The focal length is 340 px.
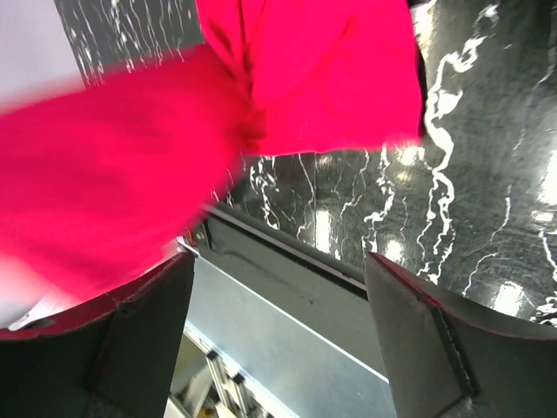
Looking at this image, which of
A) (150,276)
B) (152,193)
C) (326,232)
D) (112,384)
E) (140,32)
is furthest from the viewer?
(140,32)

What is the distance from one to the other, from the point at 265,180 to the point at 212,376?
2.471 feet

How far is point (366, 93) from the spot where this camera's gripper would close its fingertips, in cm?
18.6

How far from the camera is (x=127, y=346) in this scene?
0.281 ft

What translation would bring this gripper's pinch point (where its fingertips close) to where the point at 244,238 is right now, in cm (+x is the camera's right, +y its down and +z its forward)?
(-5.6, 2.0, 38.7)

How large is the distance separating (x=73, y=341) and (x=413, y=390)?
8.7 cm

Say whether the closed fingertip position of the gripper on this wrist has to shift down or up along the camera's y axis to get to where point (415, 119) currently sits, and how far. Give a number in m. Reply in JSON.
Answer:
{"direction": "up", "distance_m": 0.092}

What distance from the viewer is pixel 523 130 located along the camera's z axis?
223 millimetres

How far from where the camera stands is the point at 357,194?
34.5 centimetres

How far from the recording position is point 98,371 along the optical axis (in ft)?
0.237

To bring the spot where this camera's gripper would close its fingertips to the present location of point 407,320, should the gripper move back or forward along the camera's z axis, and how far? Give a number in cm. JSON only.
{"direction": "back", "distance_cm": 5.0}

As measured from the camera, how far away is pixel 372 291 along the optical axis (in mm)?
139

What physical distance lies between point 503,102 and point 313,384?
0.548m

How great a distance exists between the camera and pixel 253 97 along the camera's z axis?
12.79 inches

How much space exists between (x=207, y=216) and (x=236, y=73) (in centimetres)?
32.0

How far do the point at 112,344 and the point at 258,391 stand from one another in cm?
86.0

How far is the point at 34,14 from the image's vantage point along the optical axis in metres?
0.622

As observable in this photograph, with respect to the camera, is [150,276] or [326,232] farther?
[326,232]

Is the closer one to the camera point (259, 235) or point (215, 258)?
point (259, 235)

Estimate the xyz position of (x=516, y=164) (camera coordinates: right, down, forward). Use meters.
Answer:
(0.164, -0.034, 0.236)

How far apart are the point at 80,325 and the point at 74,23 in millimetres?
711

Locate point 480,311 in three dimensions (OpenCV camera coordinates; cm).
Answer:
(4.9, 2.4, 8.3)

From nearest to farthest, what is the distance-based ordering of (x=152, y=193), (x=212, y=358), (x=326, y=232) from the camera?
(x=152, y=193) < (x=326, y=232) < (x=212, y=358)

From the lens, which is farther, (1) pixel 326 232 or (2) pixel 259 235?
(2) pixel 259 235

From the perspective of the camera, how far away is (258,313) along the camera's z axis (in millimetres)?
624

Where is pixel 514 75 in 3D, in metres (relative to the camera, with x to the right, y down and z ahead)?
(0.147, -0.087, 0.213)

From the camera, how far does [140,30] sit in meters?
0.468
